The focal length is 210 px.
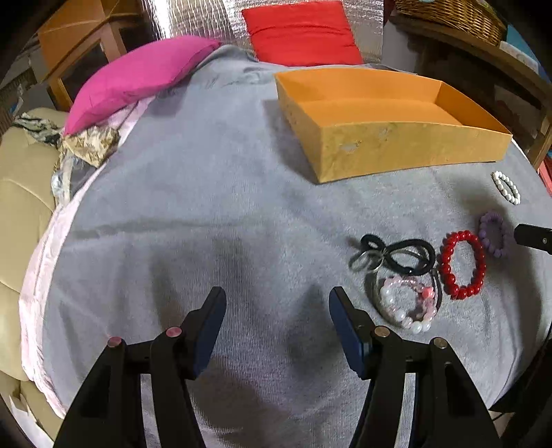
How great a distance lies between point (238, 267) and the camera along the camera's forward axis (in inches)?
6.39

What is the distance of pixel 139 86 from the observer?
260mm

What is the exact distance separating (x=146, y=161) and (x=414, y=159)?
1.204 ft

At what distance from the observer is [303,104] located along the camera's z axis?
0.962ft

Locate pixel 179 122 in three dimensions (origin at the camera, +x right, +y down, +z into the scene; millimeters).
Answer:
(-186, -221, 336)

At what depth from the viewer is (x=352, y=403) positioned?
0.333ft

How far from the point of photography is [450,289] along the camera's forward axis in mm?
123

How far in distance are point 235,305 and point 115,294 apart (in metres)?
0.13

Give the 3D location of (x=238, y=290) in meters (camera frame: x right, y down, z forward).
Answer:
(-0.028, 0.040, 0.153)

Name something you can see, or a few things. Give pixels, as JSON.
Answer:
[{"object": "pink-and-pearl bracelet", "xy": [408, 305]}, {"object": "black hair ties", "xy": [397, 257]}]

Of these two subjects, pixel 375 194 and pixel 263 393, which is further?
pixel 375 194

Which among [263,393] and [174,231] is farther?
[174,231]

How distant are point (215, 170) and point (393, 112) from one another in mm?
295

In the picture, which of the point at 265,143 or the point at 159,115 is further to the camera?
the point at 159,115

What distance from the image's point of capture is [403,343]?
0.06 metres

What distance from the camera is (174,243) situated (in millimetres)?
182

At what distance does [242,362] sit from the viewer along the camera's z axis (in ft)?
0.41

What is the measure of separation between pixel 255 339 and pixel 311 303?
4.6 cm
